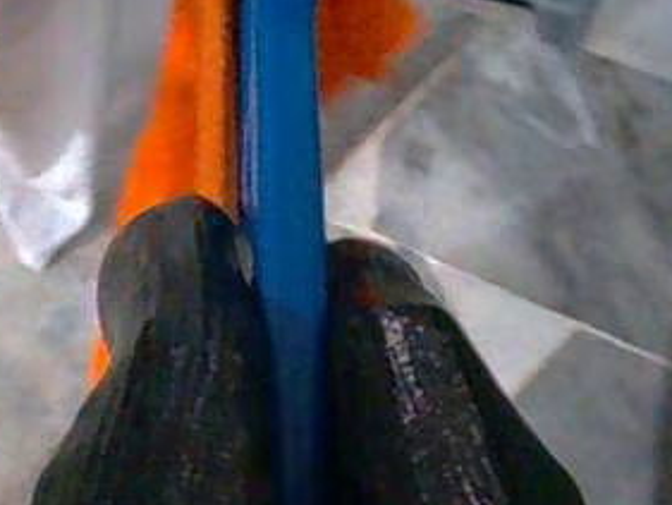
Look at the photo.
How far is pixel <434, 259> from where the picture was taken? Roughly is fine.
0.89 m.
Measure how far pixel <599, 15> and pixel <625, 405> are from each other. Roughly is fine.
0.44 m.
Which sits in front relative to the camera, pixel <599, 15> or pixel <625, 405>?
Pixel <625, 405>.
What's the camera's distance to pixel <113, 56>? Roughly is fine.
0.66 m.
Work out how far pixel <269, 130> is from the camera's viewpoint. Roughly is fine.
0.08 m.
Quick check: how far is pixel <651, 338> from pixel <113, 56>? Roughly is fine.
0.52 m.
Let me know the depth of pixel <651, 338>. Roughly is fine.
0.88 m.
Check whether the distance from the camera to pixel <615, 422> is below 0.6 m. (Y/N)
N.
